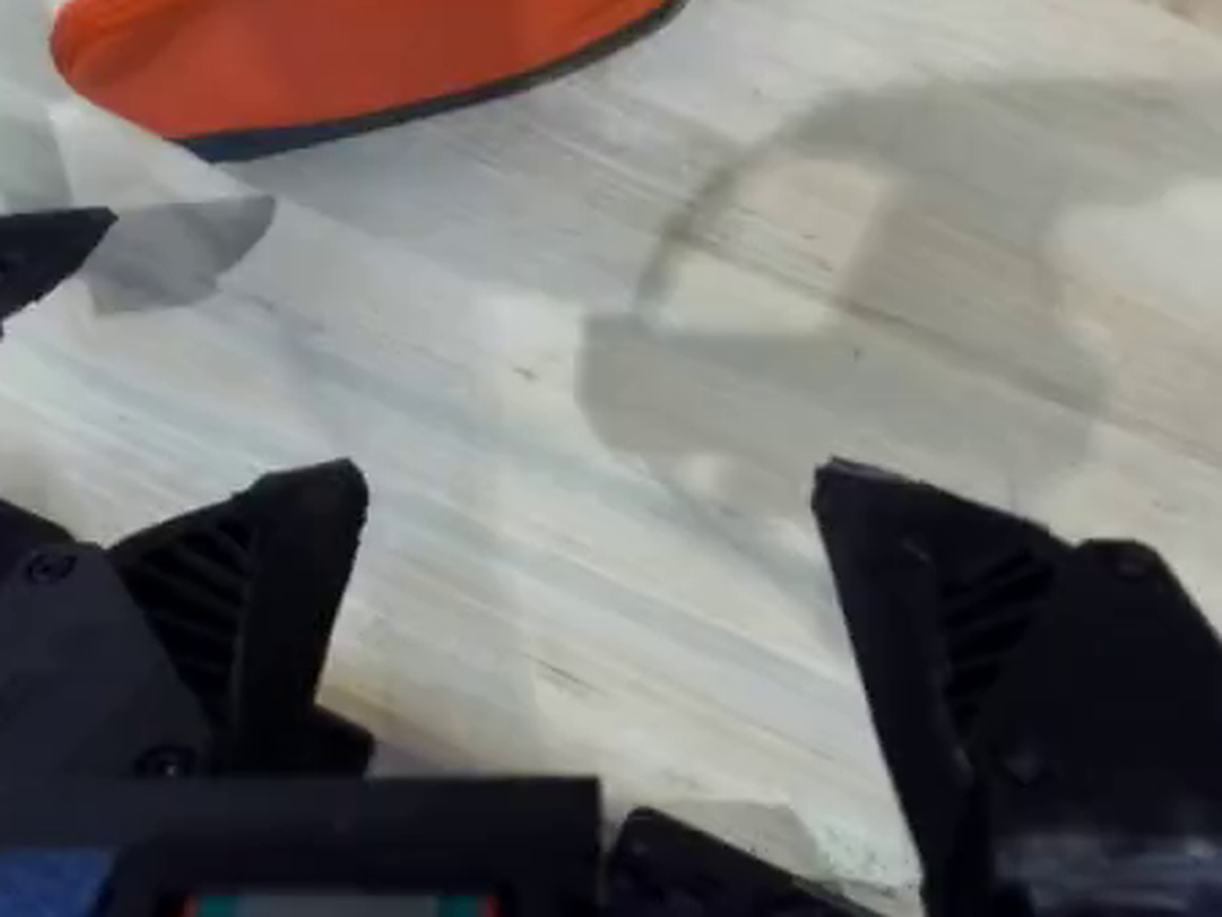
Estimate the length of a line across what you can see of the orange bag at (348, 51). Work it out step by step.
Real size: about 19.4 cm
Edge pixels: (55, 51), (606, 51)
Size in the image = 606 - 55 = 551 px
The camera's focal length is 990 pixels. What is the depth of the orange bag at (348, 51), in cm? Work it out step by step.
Distance = focal length * real size / size in the image = 990 * 19.4 / 551 = 34.9 cm
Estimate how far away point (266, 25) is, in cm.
33.1
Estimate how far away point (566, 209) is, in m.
0.397
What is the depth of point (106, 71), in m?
0.346
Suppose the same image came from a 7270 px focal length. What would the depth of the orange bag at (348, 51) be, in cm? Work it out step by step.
Distance = focal length * real size / size in the image = 7270 * 19.4 / 551 = 256.0 cm
